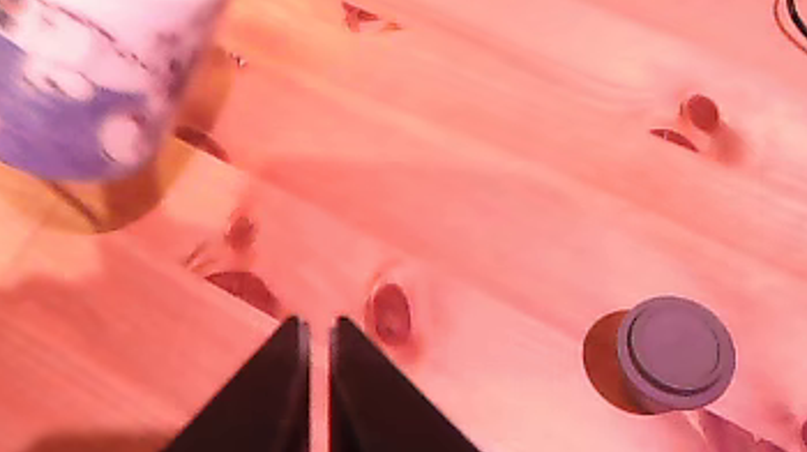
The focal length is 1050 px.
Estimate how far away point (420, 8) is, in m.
0.456
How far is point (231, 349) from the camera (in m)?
0.388
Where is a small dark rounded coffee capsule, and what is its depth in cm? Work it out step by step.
Position in the image: (679, 353)
Endpoints: (619, 356), (734, 349)
Size in pixels = sqrt((734 - 619)^2 + (356 - 349)^2) = 115 px
Physical size: about 3.5 cm
Distance from the camera = focal length * physical size / size in pixels = 1050 * 3.5 / 115 = 32.0 cm
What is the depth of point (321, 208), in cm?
41.3
